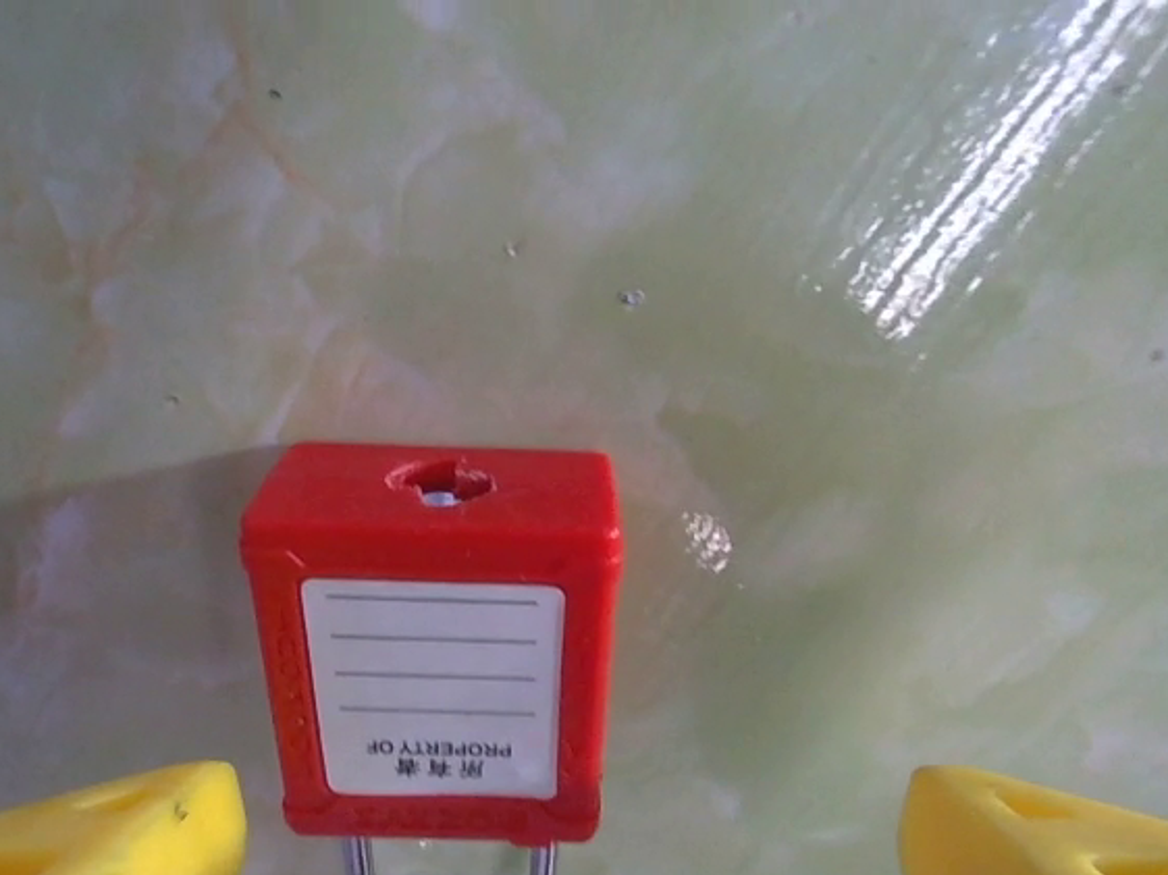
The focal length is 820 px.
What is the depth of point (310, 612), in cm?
8.3
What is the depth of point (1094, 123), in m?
0.08
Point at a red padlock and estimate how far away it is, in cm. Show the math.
Location: (435, 634)
Edges: (273, 706), (604, 717)
Size in pixels = √((604 − 273)² + (717 − 706)²) = 331 px
Physical size ≈ 3.6 cm
Distance = focal length × physical size ÷ size in pixels = 820 × 3.6 ÷ 331 = 8.9 cm
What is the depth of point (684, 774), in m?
0.12
